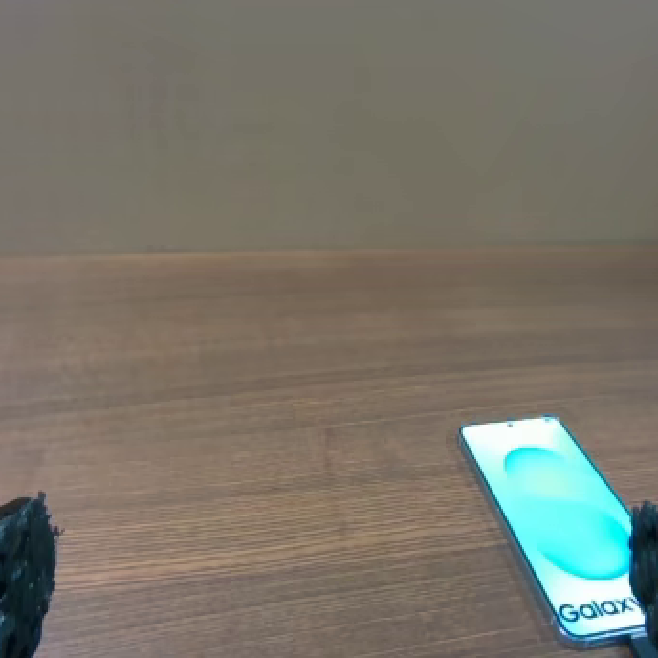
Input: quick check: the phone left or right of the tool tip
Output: Right, I think.
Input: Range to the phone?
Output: It's 12.9 inches away.
